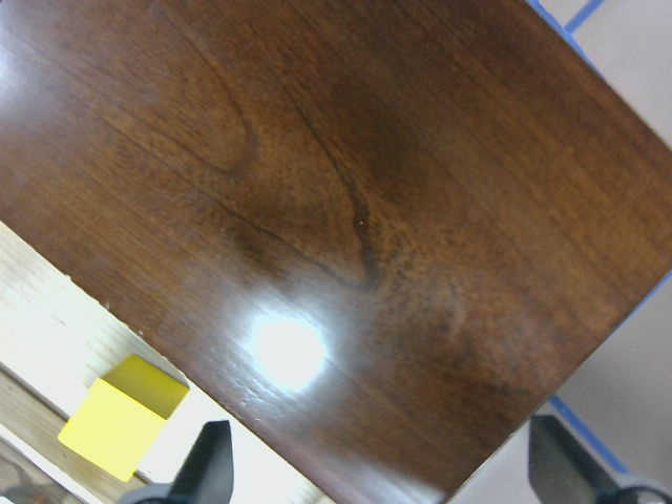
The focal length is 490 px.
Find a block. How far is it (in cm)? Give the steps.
Position in the image: (127, 406)
Edge pixels: (89, 391), (156, 436)
Size in the image = √((156 - 89)² + (436 - 391)²) = 81 px
Actual size ≈ 4.8 cm
Depth = focal length · actual size / size in the image = 490 · 4.8 / 81 = 29.0 cm
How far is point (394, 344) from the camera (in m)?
0.259
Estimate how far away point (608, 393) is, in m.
0.502
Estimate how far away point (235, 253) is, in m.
0.250
